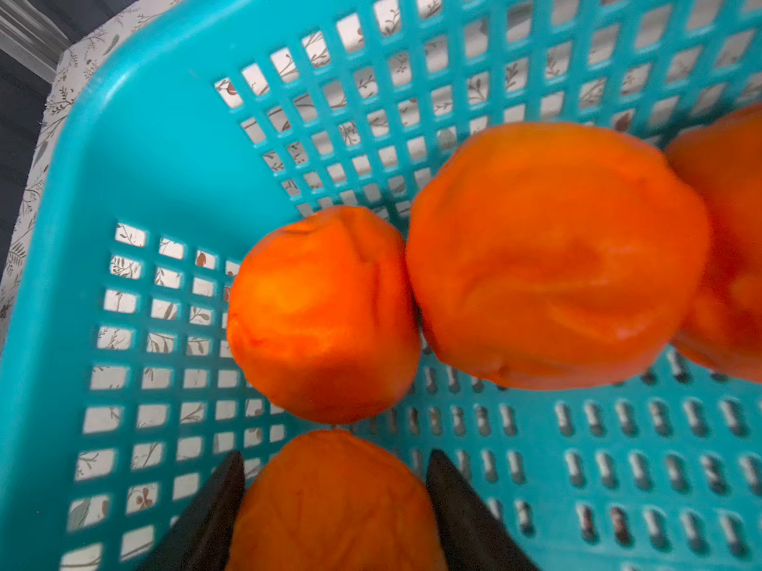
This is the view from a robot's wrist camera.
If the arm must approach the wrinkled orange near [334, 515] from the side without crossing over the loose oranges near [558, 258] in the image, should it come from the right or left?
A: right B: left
B
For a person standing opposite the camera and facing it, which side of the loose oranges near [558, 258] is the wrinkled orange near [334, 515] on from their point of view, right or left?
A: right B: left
A
